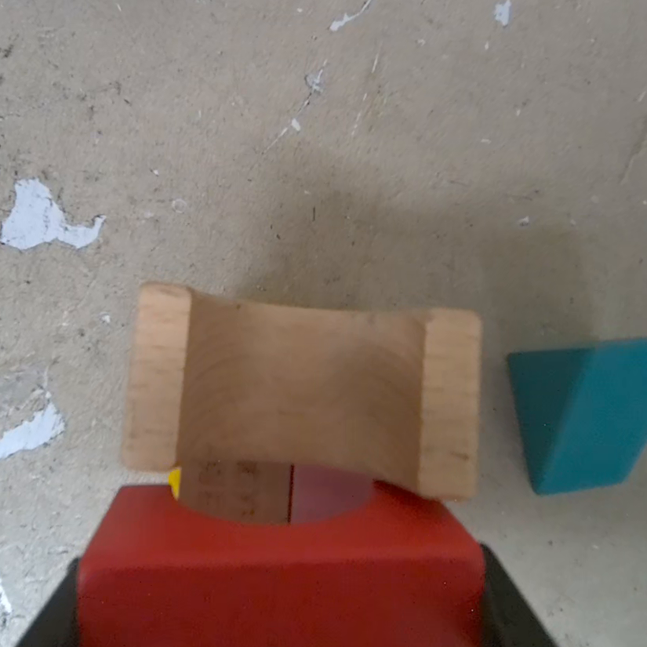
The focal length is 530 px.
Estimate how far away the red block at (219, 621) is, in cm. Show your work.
Actual size ≈ 5.8 cm
Edge pixels: (78, 622), (480, 621)
Apparent size = √((480 - 78)² + (622 - 621)²) = 402 px
Depth = focal length × actual size / apparent size = 530 × 5.8 / 402 = 7.6 cm
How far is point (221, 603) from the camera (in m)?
0.075
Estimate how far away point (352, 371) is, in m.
0.096
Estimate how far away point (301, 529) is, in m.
0.083
